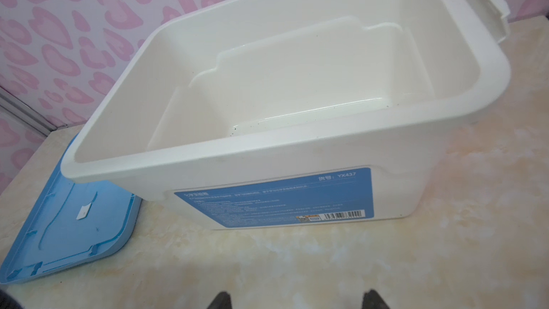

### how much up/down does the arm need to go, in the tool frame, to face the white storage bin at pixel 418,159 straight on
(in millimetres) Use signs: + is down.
-17

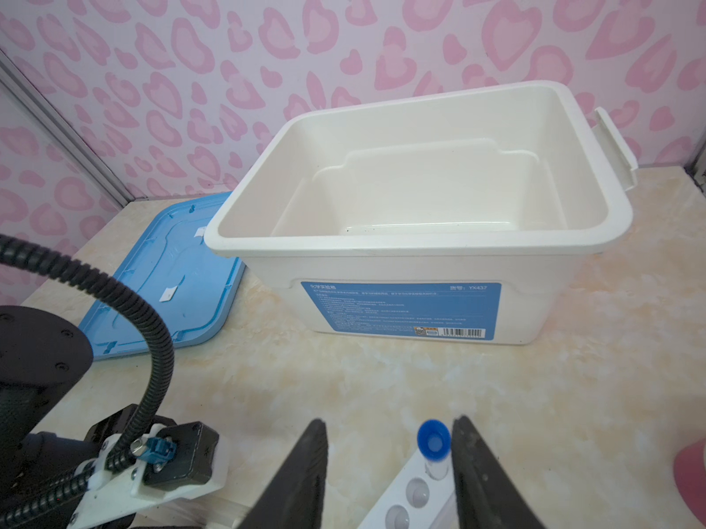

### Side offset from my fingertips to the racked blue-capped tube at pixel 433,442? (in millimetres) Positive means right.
24

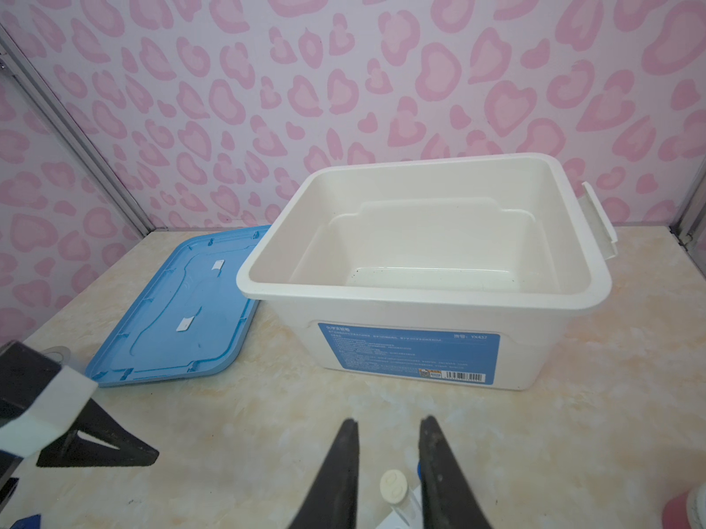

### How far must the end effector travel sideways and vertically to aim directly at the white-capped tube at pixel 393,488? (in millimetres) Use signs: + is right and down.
(5, 82)

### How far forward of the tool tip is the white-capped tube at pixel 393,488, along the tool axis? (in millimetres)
29

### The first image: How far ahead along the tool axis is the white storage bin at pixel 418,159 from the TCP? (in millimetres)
88

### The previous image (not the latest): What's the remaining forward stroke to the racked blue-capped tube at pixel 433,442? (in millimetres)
28

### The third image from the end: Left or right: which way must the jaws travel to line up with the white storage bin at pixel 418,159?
right

